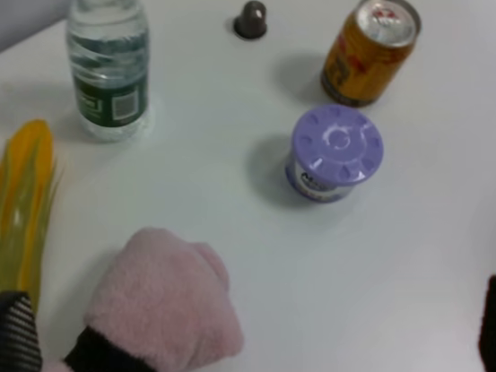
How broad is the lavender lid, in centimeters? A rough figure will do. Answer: around 7 centimetres
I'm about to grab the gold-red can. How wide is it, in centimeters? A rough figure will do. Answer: around 6 centimetres
